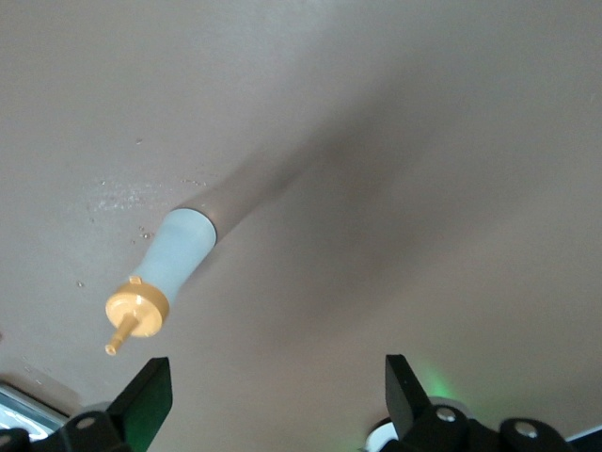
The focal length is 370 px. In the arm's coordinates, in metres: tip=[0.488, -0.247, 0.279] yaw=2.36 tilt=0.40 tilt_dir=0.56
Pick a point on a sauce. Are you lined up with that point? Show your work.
Sauce: at (174, 258)
Where the gripper would land: (314, 158)
Offset right in the image ~ -0.133 m
Offset up in the image ~ -0.070 m
Image right, in the arm's axes = (cos(yaw), sin(yaw)) = (cos(2.36), sin(2.36)) = (-0.710, 0.704)
Image up, in the arm's axes = (-sin(yaw), cos(yaw)) = (-0.704, -0.710)
Move = offset right * image right + offset up * image up = -0.133 * (-0.710, 0.704) + (-0.070) * (-0.704, -0.710) = (0.144, -0.044) m
Goal = tip + move = (0.488, -0.247) + (0.144, -0.044) = (0.632, -0.291) m
Distance to move = sqrt(0.144**2 + (-0.044)**2) = 0.151 m
Lined up (within 0.02 m)? 0.151 >= 0.02, so no
